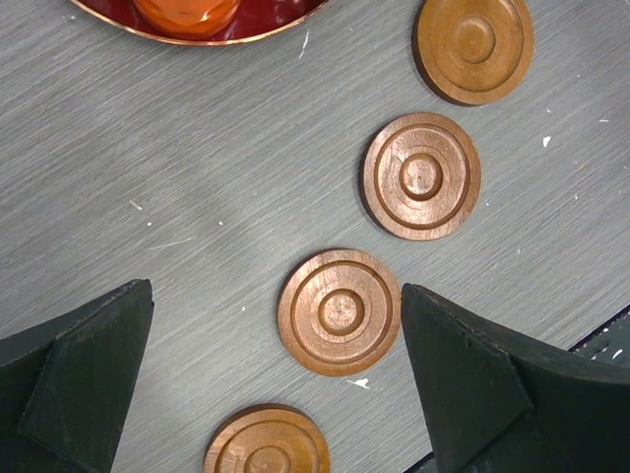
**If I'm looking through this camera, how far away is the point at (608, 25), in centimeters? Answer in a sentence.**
Relative to the camera, the point at (608, 25) sits at a depth of 41.8 centimeters.

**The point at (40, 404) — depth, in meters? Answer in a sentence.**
Looking through the camera, the point at (40, 404) is about 0.077 meters away.

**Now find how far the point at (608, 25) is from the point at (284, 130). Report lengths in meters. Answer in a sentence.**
The real-world distance between the point at (284, 130) and the point at (608, 25) is approximately 0.327 meters.

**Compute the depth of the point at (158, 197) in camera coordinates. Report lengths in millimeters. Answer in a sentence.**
From the lens, the point at (158, 197) is about 326 millimeters away.

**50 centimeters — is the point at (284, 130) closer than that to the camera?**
yes

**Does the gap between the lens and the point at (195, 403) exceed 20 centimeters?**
yes

